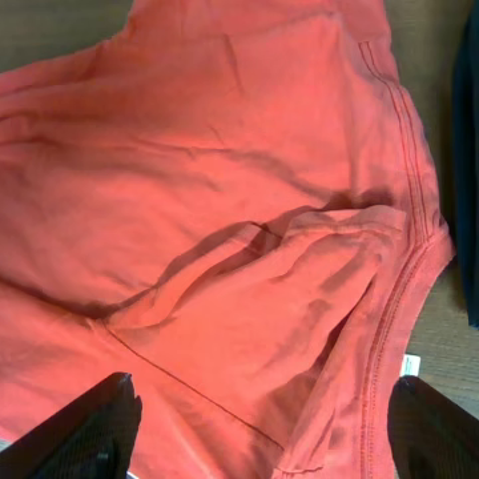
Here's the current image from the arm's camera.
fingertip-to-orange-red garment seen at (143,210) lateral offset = 0.095 metres to the left.
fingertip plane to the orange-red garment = 0.245 metres.
